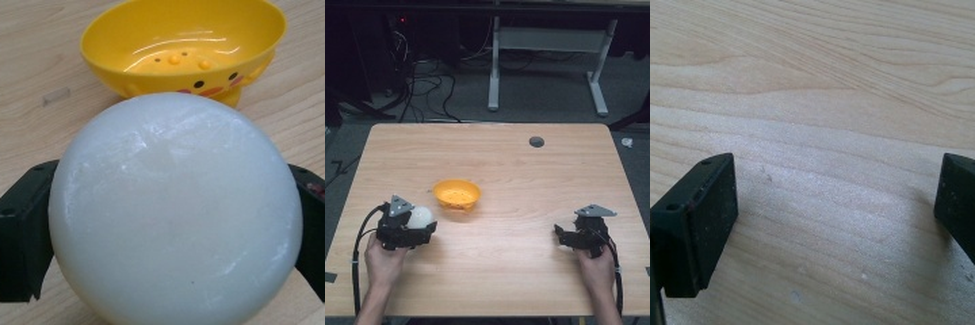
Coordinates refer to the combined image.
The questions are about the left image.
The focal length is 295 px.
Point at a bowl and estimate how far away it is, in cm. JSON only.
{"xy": [184, 43], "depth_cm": 20.3}
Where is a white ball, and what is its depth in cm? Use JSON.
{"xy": [175, 209], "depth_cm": 6.8}
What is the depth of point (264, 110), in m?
0.21
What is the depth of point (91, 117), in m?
0.20
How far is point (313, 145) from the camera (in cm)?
19.9
